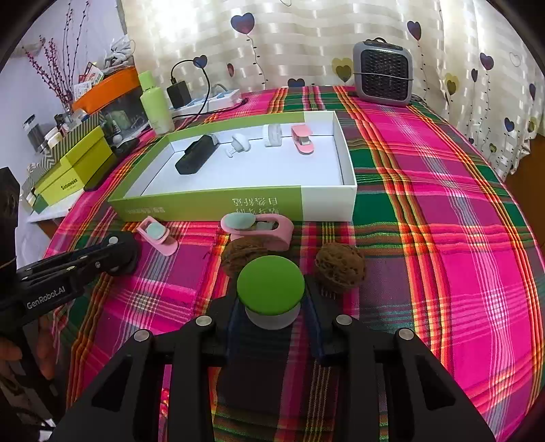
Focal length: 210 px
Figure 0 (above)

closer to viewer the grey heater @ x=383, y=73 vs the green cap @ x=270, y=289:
green cap
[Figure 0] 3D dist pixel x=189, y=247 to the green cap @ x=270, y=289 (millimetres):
95
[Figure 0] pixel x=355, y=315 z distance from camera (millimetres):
109
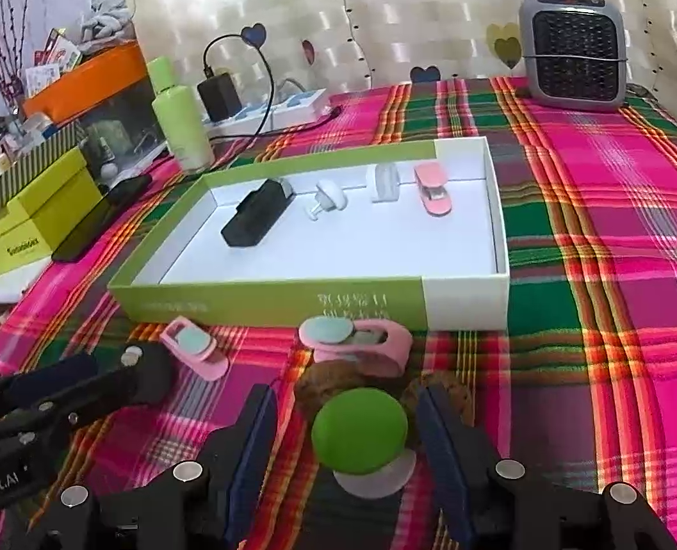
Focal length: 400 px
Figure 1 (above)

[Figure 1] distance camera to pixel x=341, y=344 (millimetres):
169
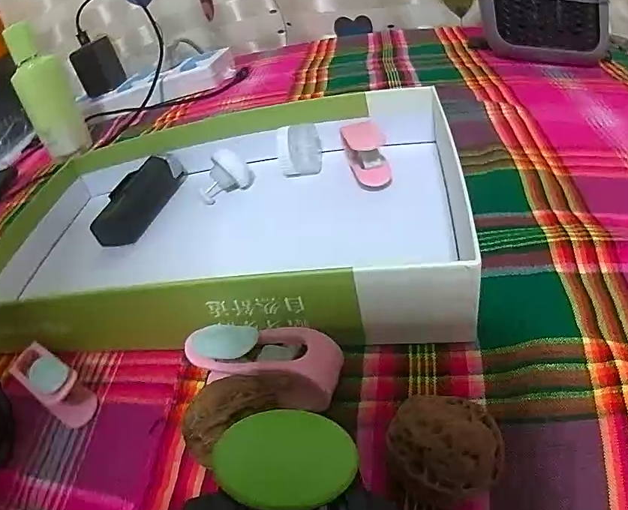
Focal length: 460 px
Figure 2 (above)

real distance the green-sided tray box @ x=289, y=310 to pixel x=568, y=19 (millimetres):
363
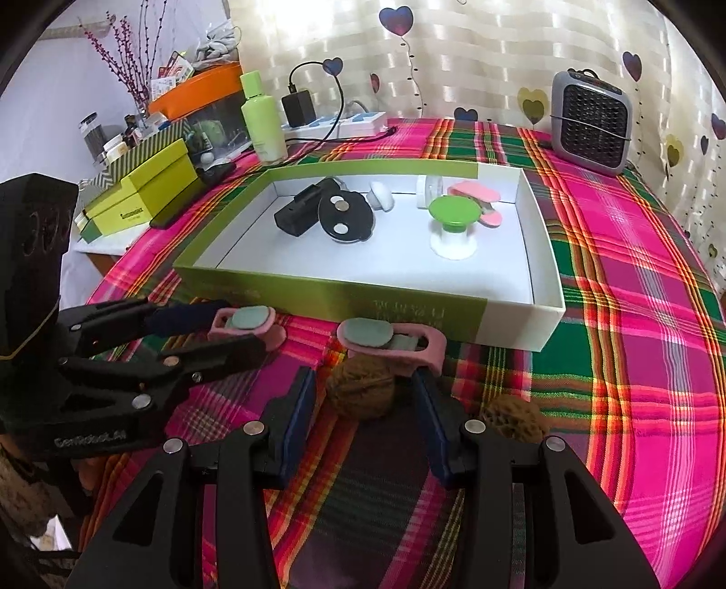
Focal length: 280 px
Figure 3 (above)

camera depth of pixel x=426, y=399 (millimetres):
93
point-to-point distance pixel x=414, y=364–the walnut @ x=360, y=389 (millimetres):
25
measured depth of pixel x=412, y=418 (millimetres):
117
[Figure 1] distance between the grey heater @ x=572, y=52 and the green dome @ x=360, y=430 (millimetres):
412
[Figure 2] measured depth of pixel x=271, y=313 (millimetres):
148
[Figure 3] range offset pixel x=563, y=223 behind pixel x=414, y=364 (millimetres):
65
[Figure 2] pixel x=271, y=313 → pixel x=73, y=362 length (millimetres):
102
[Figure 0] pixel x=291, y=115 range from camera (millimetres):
228
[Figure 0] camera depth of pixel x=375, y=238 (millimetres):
138
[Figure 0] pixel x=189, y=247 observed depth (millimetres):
164
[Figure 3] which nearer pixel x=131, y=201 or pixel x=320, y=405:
pixel x=320, y=405
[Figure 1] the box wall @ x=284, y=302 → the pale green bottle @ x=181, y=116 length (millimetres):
337
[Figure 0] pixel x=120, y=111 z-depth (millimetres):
436
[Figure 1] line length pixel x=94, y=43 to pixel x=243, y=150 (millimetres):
364
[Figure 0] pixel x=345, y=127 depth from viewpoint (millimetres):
255
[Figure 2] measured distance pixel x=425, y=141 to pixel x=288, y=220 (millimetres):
95
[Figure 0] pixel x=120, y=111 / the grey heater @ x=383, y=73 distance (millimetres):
686
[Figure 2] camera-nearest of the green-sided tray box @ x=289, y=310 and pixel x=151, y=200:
green-sided tray box @ x=289, y=310
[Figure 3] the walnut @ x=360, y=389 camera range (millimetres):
109
